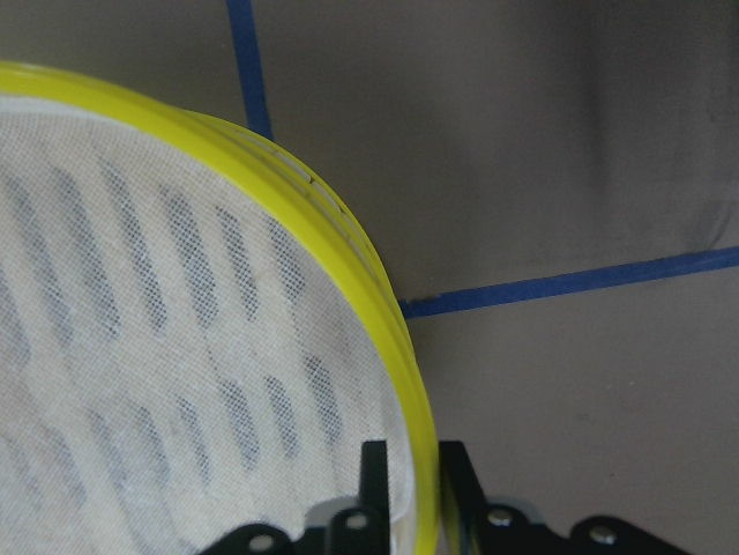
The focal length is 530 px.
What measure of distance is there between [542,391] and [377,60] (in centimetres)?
17.7

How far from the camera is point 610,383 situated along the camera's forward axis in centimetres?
27.1

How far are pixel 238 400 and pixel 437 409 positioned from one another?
0.13 metres

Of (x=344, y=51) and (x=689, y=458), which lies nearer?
(x=344, y=51)

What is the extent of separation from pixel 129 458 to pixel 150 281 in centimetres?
5.9

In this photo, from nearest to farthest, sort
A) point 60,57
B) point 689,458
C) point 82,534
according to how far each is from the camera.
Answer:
point 82,534
point 60,57
point 689,458

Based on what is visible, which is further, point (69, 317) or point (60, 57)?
point (60, 57)

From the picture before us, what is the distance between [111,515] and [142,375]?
5.0 centimetres

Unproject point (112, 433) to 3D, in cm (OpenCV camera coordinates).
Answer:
(-8.2, 4.9, 16.5)

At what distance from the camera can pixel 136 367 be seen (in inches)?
6.34

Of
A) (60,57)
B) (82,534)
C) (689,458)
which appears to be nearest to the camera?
(82,534)

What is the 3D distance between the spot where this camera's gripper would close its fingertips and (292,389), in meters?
0.04

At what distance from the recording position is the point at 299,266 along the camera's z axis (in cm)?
15.0

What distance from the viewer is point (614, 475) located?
0.28 metres

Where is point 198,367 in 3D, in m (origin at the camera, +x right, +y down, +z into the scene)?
(-0.054, 0.028, 0.161)

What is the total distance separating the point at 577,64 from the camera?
0.24 m

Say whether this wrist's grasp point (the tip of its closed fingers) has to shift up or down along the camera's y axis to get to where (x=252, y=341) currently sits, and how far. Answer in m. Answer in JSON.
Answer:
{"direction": "up", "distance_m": 0.040}

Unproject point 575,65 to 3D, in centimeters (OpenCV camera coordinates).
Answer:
(8.8, -9.2, 23.6)

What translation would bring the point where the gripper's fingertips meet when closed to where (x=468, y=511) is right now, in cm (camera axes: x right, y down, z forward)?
(1.0, -0.7, -4.0)

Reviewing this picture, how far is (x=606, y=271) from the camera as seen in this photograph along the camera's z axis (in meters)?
0.26

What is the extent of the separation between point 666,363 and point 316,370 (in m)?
0.20

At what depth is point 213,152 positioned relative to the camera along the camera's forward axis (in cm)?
12.1

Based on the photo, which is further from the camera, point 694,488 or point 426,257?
point 694,488

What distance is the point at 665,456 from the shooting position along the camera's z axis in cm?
28.3

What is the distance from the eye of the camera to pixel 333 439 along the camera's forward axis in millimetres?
164

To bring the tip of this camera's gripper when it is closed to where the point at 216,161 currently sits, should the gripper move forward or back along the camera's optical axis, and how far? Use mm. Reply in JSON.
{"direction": "back", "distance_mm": 38}
